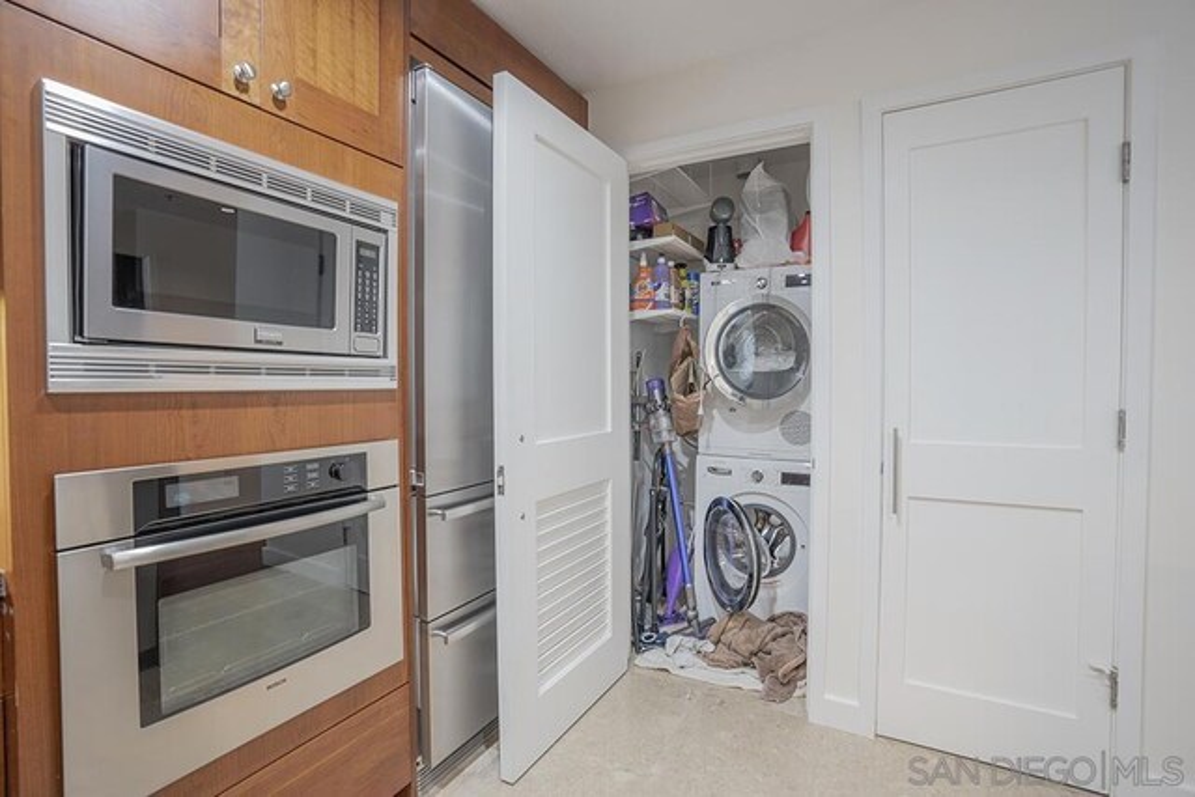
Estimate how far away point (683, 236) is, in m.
2.633
